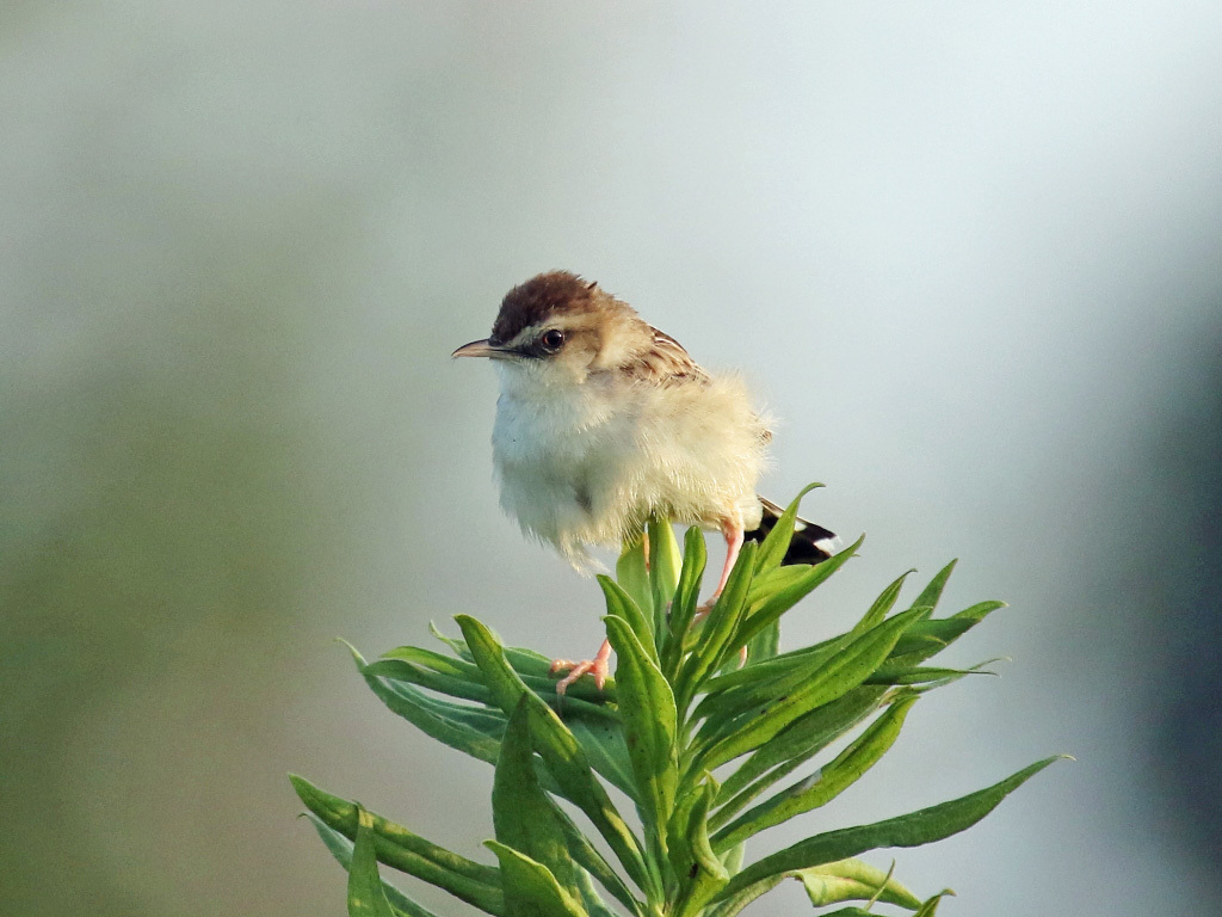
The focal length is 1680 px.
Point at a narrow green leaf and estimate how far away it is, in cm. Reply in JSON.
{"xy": [886, 831], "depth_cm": 26.2}
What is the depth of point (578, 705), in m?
0.284
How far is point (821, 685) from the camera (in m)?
0.264
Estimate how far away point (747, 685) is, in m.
0.274
